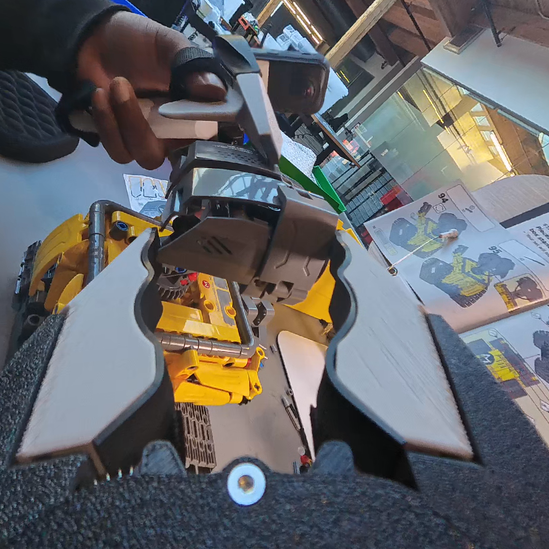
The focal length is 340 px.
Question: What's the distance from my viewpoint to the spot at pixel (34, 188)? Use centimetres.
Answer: Close to 29.3 centimetres.

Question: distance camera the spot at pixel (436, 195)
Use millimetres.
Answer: The spot at pixel (436, 195) sits about 445 millimetres away.

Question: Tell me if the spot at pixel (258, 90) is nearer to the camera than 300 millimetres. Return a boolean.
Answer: true

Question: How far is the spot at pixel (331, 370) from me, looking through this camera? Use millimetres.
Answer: 76 millimetres or so.

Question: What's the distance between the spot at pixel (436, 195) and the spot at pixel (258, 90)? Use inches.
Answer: Close to 13.5 inches.

